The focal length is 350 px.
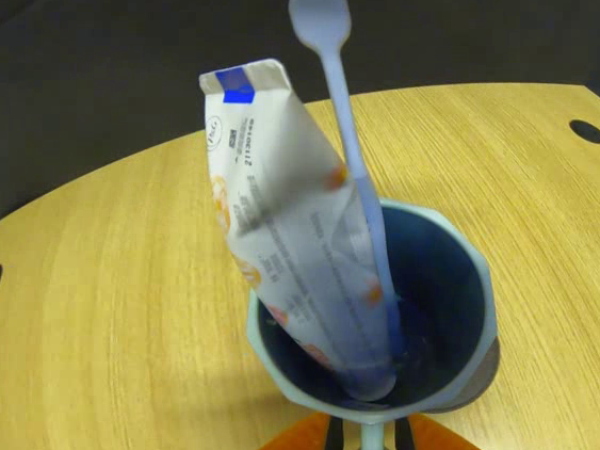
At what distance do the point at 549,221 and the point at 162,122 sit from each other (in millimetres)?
456

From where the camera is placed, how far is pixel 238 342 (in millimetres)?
229

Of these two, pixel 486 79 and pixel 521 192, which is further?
pixel 486 79

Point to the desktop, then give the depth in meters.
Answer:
[111, 302], 0.274 meters

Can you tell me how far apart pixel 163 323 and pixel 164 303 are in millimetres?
20

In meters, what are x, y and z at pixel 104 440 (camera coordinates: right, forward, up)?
(-0.172, 0.189, -0.183)

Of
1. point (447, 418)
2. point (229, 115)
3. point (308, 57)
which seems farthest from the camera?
point (308, 57)

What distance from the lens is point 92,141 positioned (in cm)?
39.7

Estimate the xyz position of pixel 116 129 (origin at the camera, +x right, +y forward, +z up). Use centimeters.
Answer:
(-25.0, 39.6, 15.0)

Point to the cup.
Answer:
[479,302]

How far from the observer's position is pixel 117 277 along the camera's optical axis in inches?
11.50

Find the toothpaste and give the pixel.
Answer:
(281, 195)

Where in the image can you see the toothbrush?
[335, 89]

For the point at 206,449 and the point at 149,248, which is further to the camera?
the point at 149,248

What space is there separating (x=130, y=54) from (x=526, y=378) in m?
0.500

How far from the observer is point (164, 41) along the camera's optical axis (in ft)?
1.002

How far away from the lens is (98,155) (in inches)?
16.59

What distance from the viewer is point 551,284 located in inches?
7.88

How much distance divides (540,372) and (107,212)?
0.460 m

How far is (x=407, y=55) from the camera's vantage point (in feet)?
1.227

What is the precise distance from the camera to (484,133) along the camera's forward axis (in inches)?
12.80
